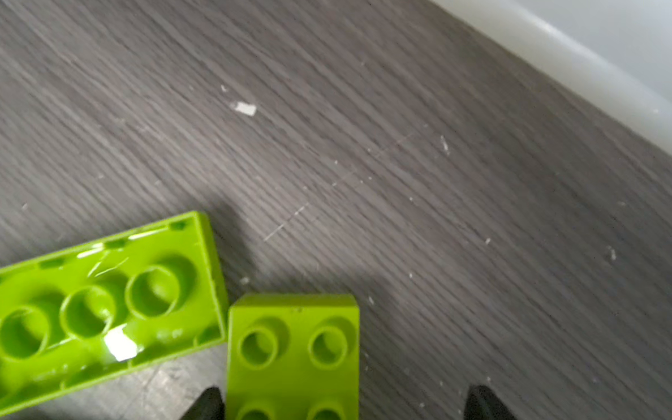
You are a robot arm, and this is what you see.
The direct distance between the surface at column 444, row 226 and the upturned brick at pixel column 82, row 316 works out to 101 millimeters.
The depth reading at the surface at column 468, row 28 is 117 millimeters.
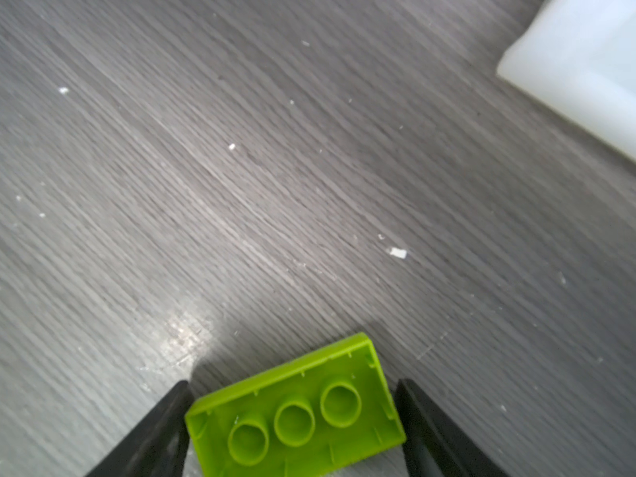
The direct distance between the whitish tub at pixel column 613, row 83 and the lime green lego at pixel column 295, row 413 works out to 119 millimeters.
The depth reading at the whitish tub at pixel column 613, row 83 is 69 millimeters.
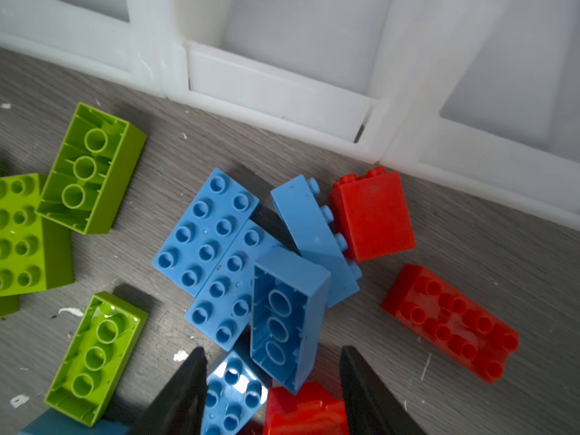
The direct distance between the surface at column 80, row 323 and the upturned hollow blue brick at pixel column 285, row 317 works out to 121 millimeters.
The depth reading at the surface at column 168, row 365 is 148 millimeters.
